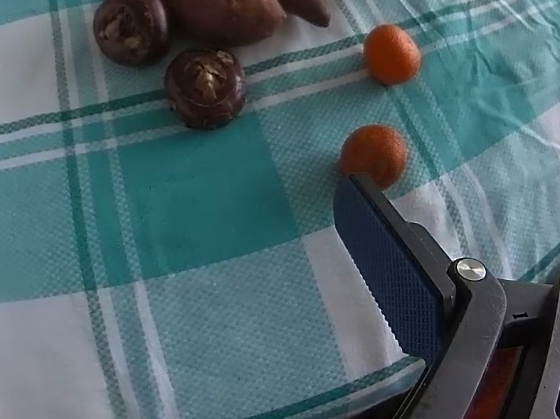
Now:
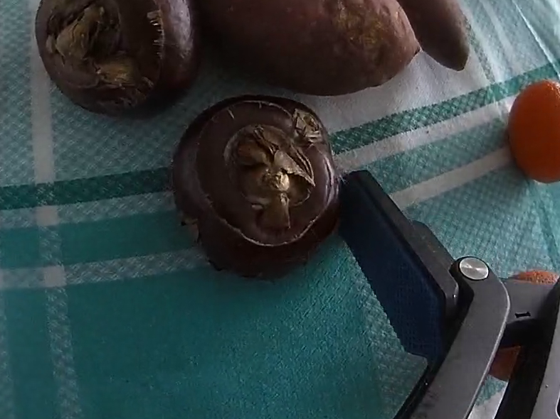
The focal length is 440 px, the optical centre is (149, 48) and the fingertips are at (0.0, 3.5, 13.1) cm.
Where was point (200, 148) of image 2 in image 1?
[174, 72]
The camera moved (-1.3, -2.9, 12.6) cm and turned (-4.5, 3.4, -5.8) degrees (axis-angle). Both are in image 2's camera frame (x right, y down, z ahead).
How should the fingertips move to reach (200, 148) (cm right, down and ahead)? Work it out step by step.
Match in image 1: (174, 72)
Lens distortion: small
Without the rotation = (174, 72) rotated by (4.5, -3.4, 5.8) degrees = (147, 39)
Shift in y = 39 − 148 = -109 px
Pixels from centre = 39 − 48 = -9 px
Depth = (focal length × move down − pixels from centre × move ahead) ÷ shift = (440 × (-2.9) − (-9) × 12.6) ÷ (-109) = (-1276 − (-113.4)) ÷ (-109) = -1162.6 ÷ (-109) = 10.7 cm
Right of the camera = (x − centre x) × depth ÷ focal length = (200 − 149) × 10.7 ÷ 440 = 1.2 cm
Down from the camera = (y − centre y) × depth ÷ focal length = (148 − 48) × 10.7 ÷ 440 = 2.4 cm
From the fingertips = (right, down, depth) − fingertips = (1.2, 2.4, 10.7) − (0.0, 3.5, 13.1) = (1.2, -1.1, -2.4) cm
Would the fingertips close on that exact spot? maybe
